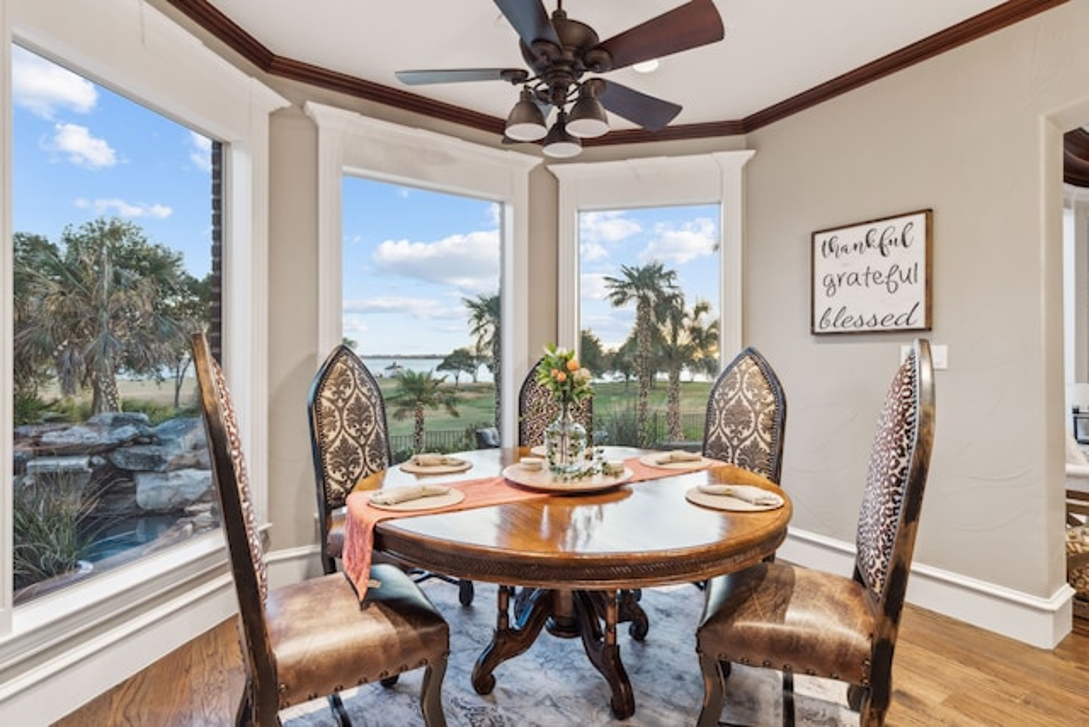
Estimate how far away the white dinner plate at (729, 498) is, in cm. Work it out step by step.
Opposite edges: (685, 495), (784, 503)
True span: about 29.9 cm
Apparent span = sqrt((784 - 685)^2 + (503 - 495)^2) = 99 px
Focal length: about 560 px
Distance from the camera = focal length * true span / apparent span = 560 * 29.9 / 99 = 169.1 cm
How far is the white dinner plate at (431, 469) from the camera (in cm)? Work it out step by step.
Opposite edges: (399, 469), (471, 468)
True span: about 28.5 cm
Apparent span = sqrt((471 - 399)^2 + (469 - 468)^2) = 72 px
Distance from the camera = focal length * true span / apparent span = 560 * 28.5 / 72 = 221.7 cm
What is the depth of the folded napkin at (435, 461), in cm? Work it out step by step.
Opposite edges: (410, 461), (466, 461)
True span: about 23.3 cm
Apparent span = 466 - 410 = 56 px
Distance from the camera = focal length * true span / apparent span = 560 * 23.3 / 56 = 233.0 cm
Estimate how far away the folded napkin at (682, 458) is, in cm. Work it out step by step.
Opposite edges: (656, 460), (702, 456)
True span: about 19.1 cm
Apparent span = sqrt((702 - 656)^2 + (460 - 456)^2) = 46 px
Distance from the camera = focal length * true span / apparent span = 560 * 19.1 / 46 = 232.5 cm
